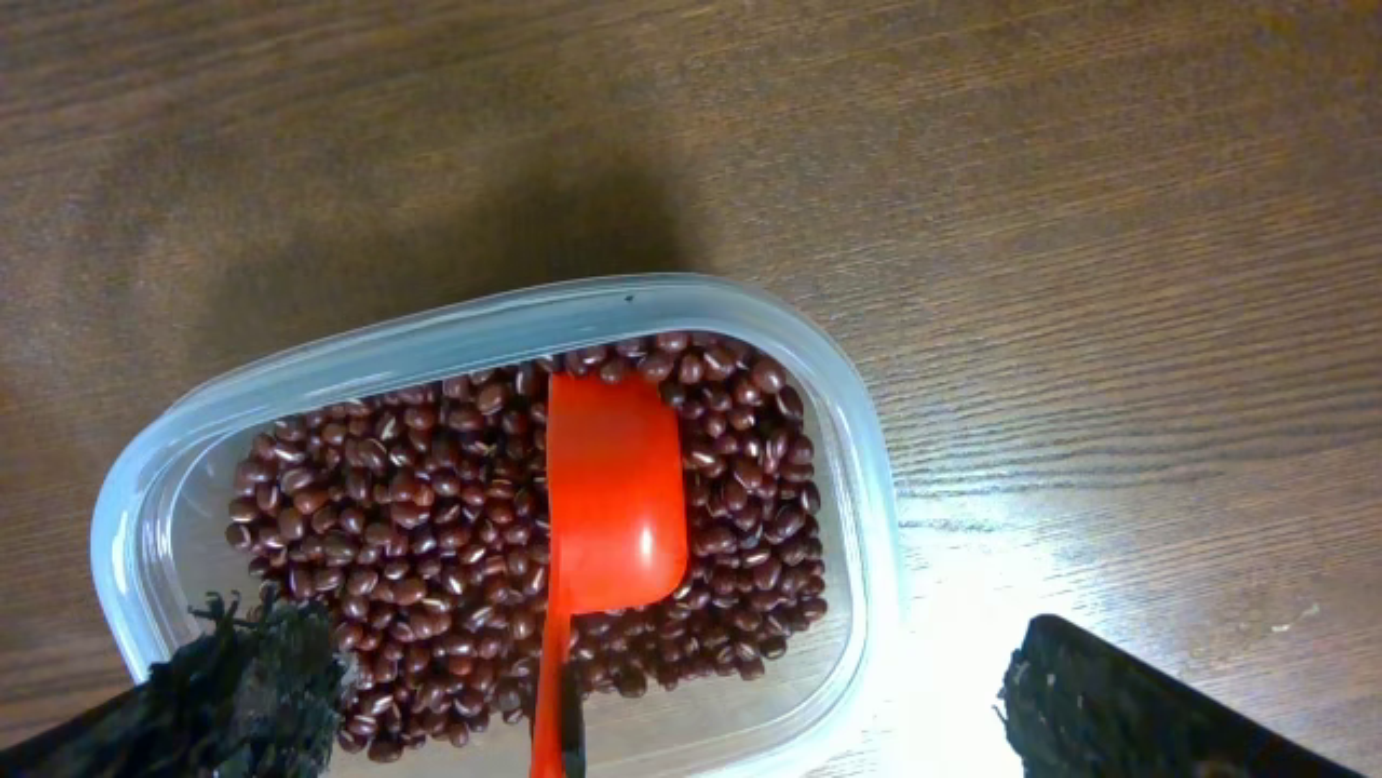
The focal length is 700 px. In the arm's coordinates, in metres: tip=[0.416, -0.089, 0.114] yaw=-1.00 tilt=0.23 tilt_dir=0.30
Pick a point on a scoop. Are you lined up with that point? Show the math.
Scoop: at (616, 504)
Where the gripper would land: (669, 498)
Error right in the image ~ -0.011 m
Error up in the image ~ 0.000 m
Image right, in the arm's axes = (cos(yaw), sin(yaw)) = (cos(-1.00), sin(-1.00)) = (0.540, -0.841)
Image up, in the arm's axes = (-sin(yaw), cos(yaw)) = (0.841, 0.540)
Move = error right * image right + error up * image up = -0.011 * (0.540, -0.841) + 0.000 * (0.841, 0.540) = (-0.006, 0.009) m
Target = tip + move = (0.416, -0.089) + (-0.006, 0.009) = (0.410, -0.080) m
Distance to move = sqrt((-0.006)**2 + 0.009**2) = 0.011 m
Lined up (within 0.02 m)? 0.011 < 0.02, so yes
